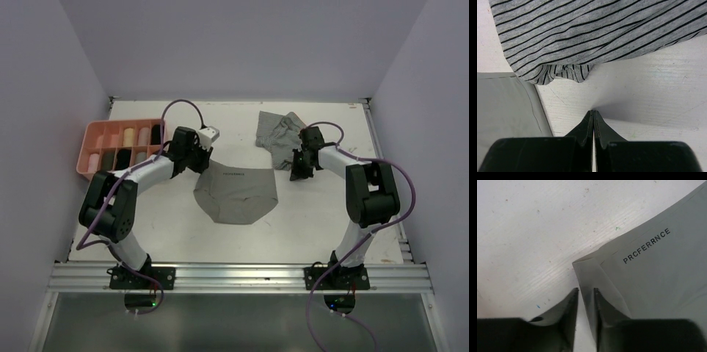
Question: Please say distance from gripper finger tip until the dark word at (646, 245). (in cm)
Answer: 11

